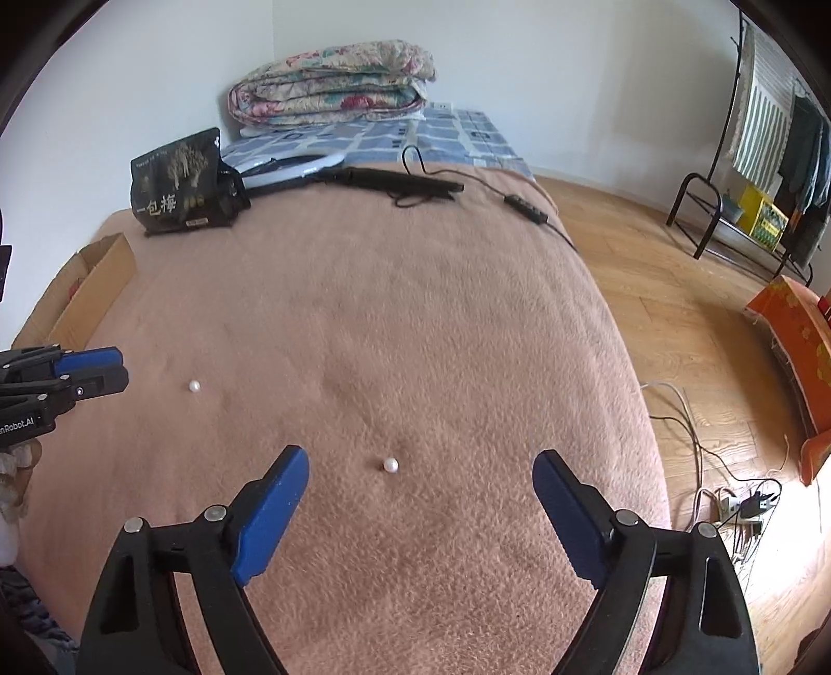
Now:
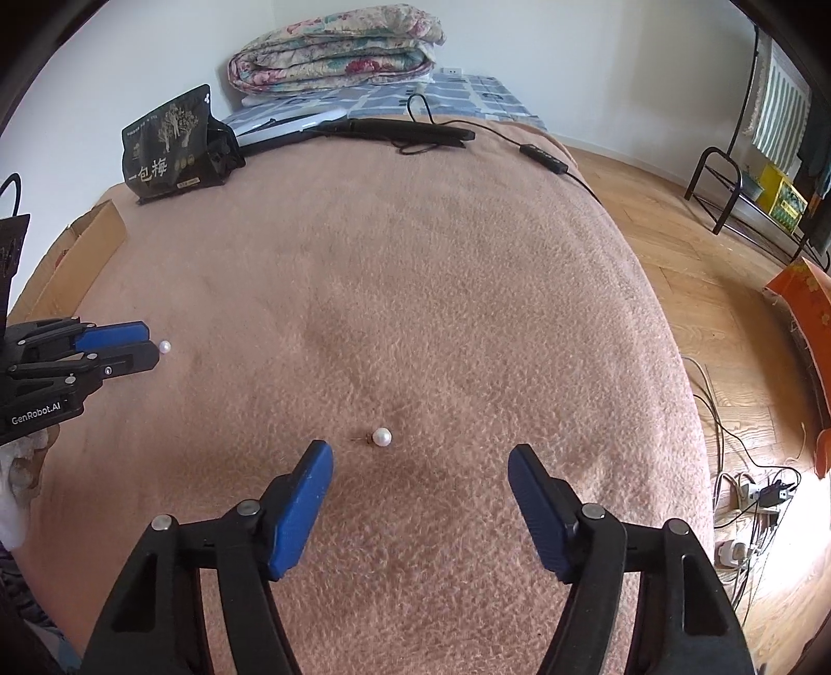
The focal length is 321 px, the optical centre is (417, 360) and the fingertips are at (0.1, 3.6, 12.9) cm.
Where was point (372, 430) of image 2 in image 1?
[382, 460]
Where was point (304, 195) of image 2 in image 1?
[310, 247]
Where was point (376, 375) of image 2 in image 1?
[385, 416]
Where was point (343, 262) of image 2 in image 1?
[351, 318]
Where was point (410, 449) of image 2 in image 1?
[412, 474]
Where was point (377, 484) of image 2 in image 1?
[388, 500]
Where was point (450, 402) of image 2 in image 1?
[443, 437]
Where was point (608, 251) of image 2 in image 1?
[579, 300]
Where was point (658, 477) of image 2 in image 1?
[614, 493]
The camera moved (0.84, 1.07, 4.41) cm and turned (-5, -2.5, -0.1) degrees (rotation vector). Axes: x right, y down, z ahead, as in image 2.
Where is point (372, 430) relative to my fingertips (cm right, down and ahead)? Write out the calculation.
In image 1: (382, 460)
Lens distortion: small
Without the rotation = (382, 460) rotated by (5, 2.5, 0.1) degrees = (397, 430)
Shift in x = 397 - 372 = 25 px
Pixels from centre = 397 - 417 = -20 px
Depth = (focal length × move right - pixels from centre × move ahead) / shift = (321 × 0.84 - (-20) × 4.41) / 25 = (269.64 - (-88.2)) / 25 = 357.84 / 25 = 14.3 cm
Right of the camera = (x - centre x) × depth / focal length = (372 - 417) × 14.3 / 321 = -2.0 cm
Down from the camera = (y - centre y) × depth / focal length = (430 - 360) × 14.3 / 321 = 3.1 cm
From the fingertips = (right, down, depth) - fingertips = (-2.0, 3.1, 14.3) - (0.1, 3.6, 12.9) = (-2.1, -0.5, 1.4) cm
Is that point where the fingertips would close? maybe
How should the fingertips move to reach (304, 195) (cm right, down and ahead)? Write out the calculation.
In image 1: (310, 247)
Lens distortion: too large to triangulate
Depth ≈ 27.0 cm
Right of the camera ≈ -11.0 cm
Down from the camera ≈ -16.2 cm
From the fingertips = (right, down, depth) - fingertips = (-11.0, -16.2, 27.0) - (0.1, 3.6, 12.9) = (-11.1, -19.8, 14.1) cm
Is that point where the fingertips would close? no
